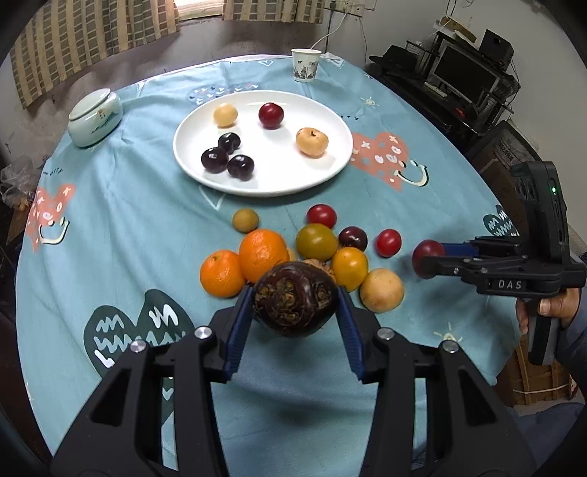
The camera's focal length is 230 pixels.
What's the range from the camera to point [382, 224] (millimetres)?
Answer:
~269 mm
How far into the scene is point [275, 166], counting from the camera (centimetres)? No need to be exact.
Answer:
~29 cm
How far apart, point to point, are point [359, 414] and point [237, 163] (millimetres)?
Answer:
~295 mm
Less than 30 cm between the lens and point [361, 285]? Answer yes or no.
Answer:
yes
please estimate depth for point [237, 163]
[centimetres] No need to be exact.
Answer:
~25 cm
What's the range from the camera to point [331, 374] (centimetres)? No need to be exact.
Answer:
~17 cm
